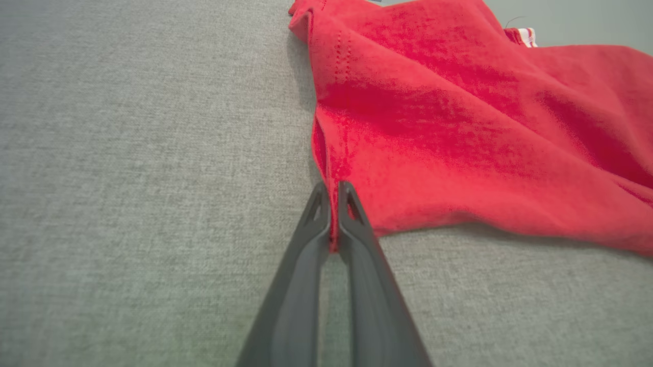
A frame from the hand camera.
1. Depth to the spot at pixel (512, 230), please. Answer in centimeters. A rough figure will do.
Looks like 11 cm.
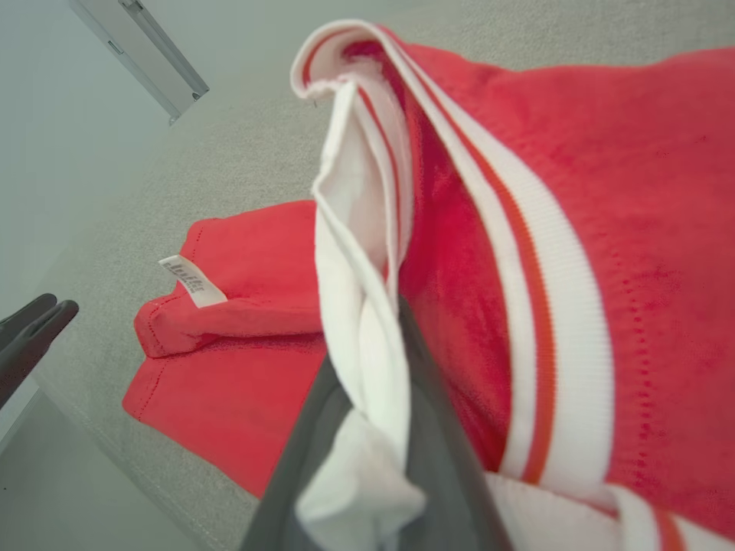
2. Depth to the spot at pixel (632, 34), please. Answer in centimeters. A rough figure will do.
Looks like 20 cm.
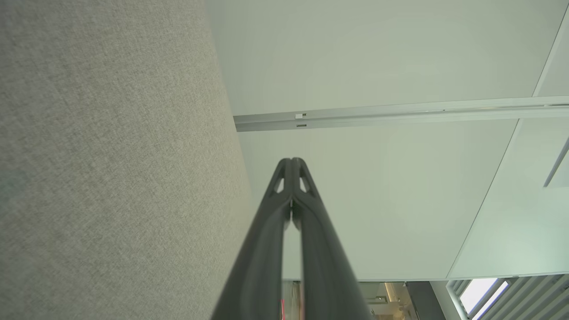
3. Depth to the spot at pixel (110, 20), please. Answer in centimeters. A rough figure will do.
Looks like 15 cm.
